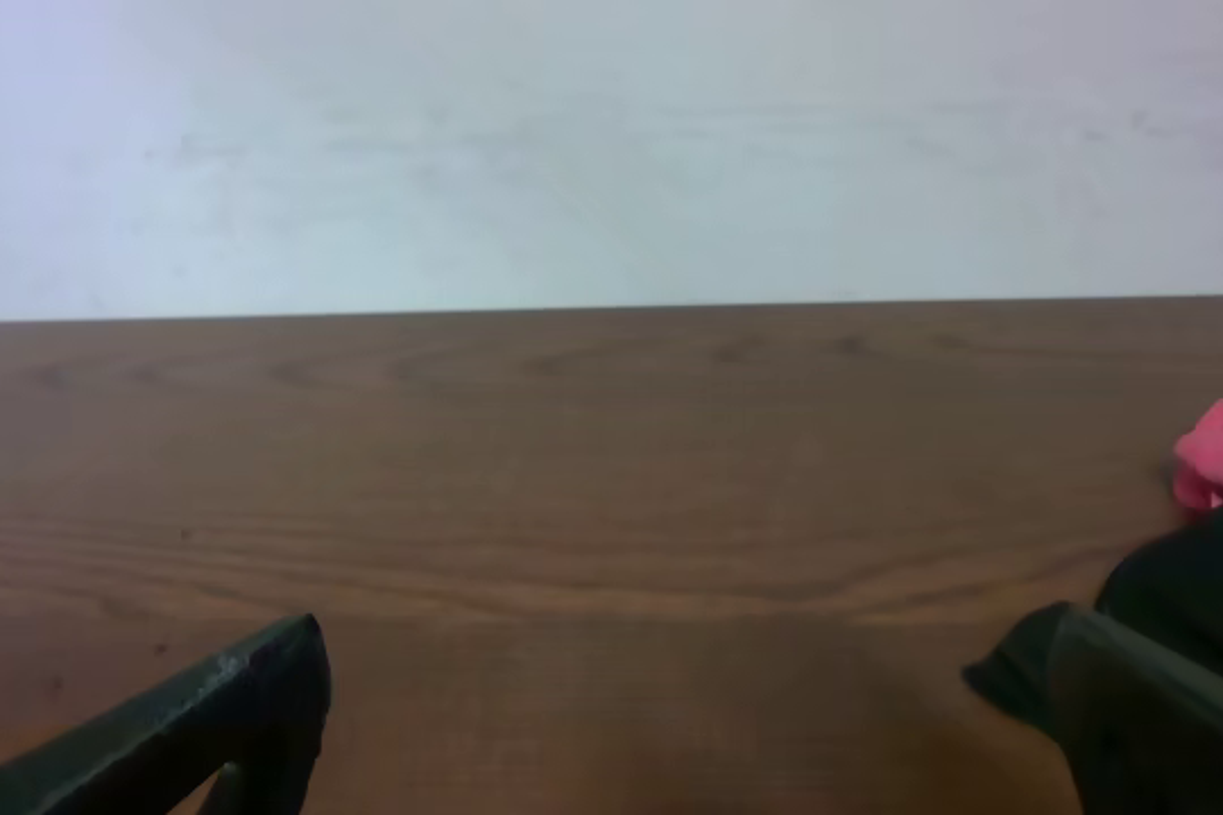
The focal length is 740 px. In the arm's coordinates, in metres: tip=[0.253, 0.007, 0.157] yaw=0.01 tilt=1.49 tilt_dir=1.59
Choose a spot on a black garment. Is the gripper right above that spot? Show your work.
Black garment: pixel (1219, 592)
Where the gripper would land: below the image
Error right in the image ≈ 0.203 m
Error up in the image ≈ 0.152 m
Image right, in the arm's axes = (cos(yaw), sin(yaw)) = (cos(0.01), sin(0.01)) = (1.000, 0.010)
Image up, in the arm's axes = (-sin(yaw), cos(yaw)) = (-0.010, 1.000)
Move = error right × image right + error up × image up = 0.203 × (1.000, 0.010) + 0.152 × (-0.010, 1.000) = (0.201, 0.154) m
Target = tip + move = (0.253, 0.007) + (0.201, 0.154) = (0.454, 0.161) m
Length of the move = √(0.201² + 0.154²) = 0.253 m
Lined up (within 0.02 m)? 0.253 ≥ 0.02, so no
